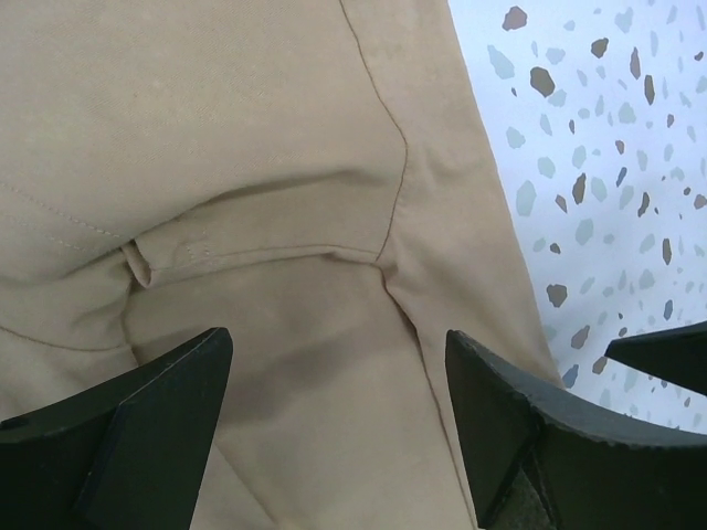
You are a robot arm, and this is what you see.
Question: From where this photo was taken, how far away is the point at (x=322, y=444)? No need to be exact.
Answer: Looks like 7in.

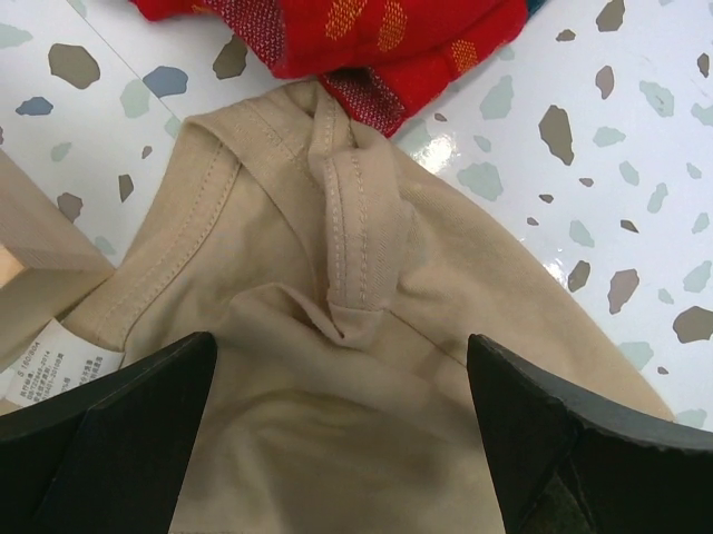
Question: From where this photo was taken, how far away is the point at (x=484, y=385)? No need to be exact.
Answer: Looks like 5in.

